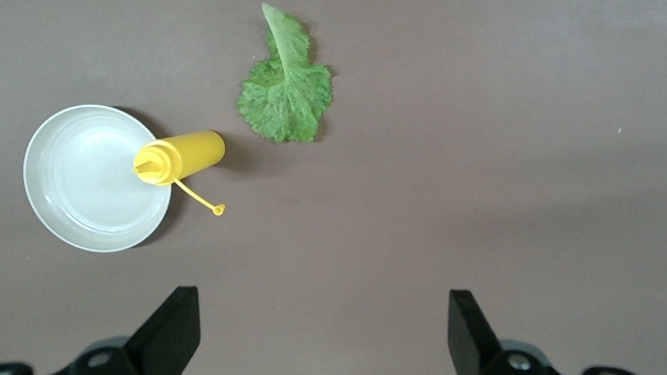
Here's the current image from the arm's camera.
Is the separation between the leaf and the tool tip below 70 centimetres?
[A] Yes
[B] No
A
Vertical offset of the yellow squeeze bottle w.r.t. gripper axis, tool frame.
up 1.3 centimetres
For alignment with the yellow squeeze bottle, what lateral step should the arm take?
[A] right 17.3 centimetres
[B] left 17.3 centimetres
B
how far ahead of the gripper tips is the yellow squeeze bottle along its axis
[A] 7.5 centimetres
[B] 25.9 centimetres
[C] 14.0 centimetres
B
